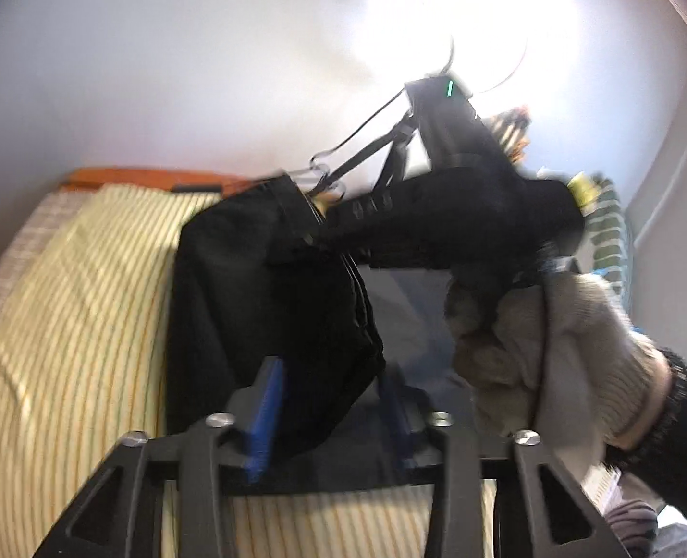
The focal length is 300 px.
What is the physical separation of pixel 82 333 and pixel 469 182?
257 mm

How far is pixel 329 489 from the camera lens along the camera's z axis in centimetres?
14.7

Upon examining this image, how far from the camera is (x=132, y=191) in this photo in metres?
0.283

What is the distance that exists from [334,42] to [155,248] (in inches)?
13.31

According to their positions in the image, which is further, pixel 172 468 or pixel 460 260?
pixel 460 260

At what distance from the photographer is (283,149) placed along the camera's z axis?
0.405 m

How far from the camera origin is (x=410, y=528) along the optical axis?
0.146m

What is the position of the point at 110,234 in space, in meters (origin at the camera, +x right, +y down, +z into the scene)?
(-0.229, -0.046, 0.223)

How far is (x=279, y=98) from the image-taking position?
345 millimetres

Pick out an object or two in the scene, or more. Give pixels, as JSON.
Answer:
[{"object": "bunched black cloth", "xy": [264, 305]}, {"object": "bright ring light", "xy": [471, 31]}]

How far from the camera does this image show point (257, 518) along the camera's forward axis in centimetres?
12.3

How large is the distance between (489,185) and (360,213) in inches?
1.97

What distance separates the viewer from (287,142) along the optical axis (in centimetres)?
40.0

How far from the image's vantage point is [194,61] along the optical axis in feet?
0.874

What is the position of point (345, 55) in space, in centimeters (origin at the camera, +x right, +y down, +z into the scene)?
(0.7, -30.4, 31.9)

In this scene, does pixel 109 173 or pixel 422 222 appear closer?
pixel 422 222

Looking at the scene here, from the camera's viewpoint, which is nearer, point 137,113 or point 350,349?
point 350,349

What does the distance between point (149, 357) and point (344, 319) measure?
14.8 centimetres
